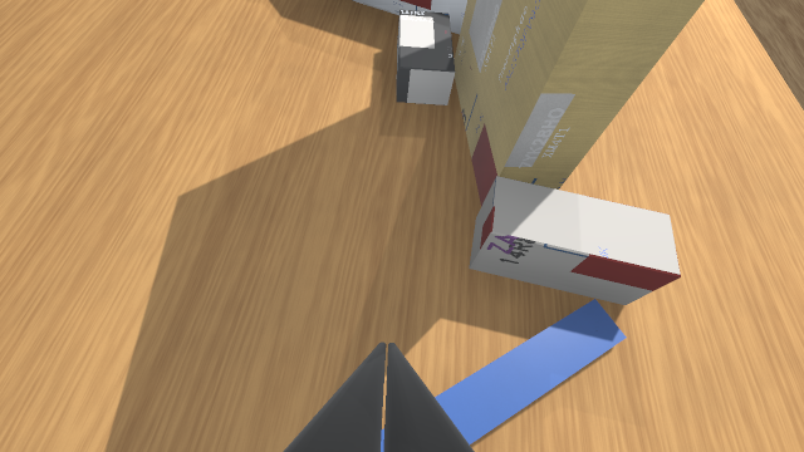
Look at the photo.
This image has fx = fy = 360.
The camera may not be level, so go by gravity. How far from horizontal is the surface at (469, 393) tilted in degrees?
Approx. 0 degrees
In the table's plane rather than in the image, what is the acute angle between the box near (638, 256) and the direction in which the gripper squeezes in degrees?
Approx. 11 degrees
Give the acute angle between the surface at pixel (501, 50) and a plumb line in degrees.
Approx. 0 degrees
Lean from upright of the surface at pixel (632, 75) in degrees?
Approx. 0 degrees
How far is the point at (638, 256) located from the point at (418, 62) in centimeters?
Approx. 18.6cm
